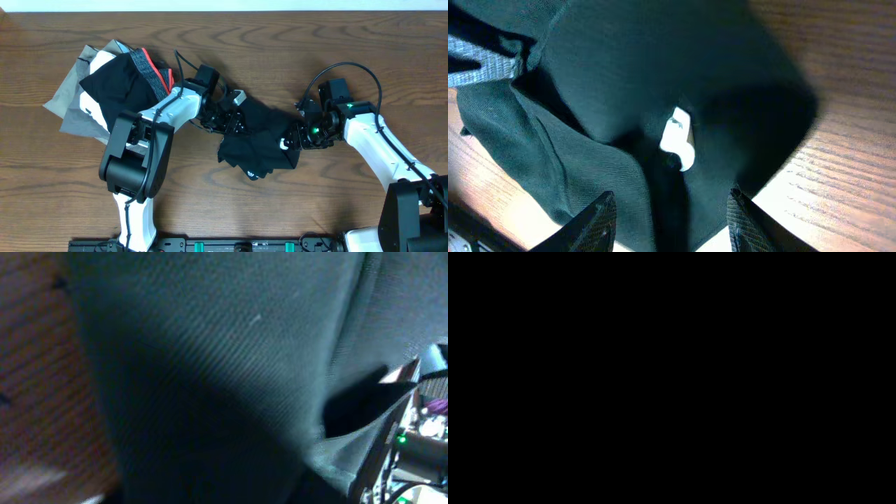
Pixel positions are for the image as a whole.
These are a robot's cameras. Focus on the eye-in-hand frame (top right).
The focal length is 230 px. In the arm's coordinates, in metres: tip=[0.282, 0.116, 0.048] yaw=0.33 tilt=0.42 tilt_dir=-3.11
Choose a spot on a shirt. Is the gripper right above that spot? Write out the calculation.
Shirt: at (609, 91)
Spot straight below the gripper: (703, 157)
Error right in the image ≈ -0.065 m
Error up in the image ≈ 0.037 m
Image right, in the arm's axes = (cos(yaw), sin(yaw)) = (cos(0.33), sin(0.33)) = (0.946, 0.324)
Image up, in the arm's axes = (-sin(yaw), cos(yaw)) = (-0.324, 0.946)
Move = error right × image right + error up × image up = -0.065 × (0.946, 0.324) + 0.037 × (-0.324, 0.946) = (-0.073, 0.014) m
Target = tip + move = (0.282, 0.116) + (-0.073, 0.014) = (0.209, 0.130) m
Distance to move = √((-0.073)² + 0.014²) = 0.074 m
Lined up (within 0.02 m)? 0.074 ≥ 0.02, so no
